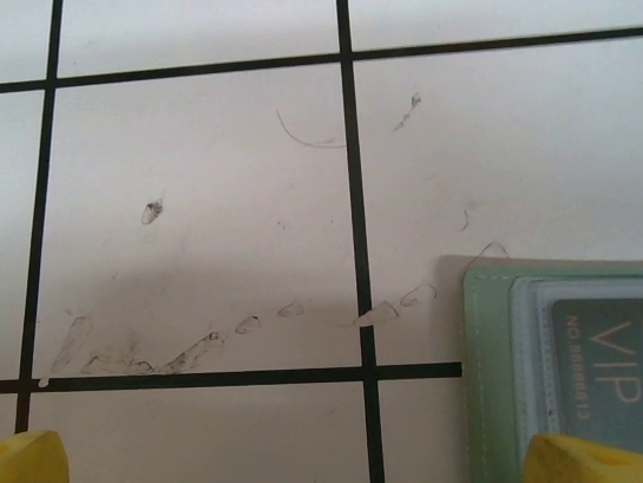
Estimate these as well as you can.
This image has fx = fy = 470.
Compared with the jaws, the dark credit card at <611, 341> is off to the right.
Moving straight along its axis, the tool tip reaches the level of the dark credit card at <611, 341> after 3.4 centimeters.
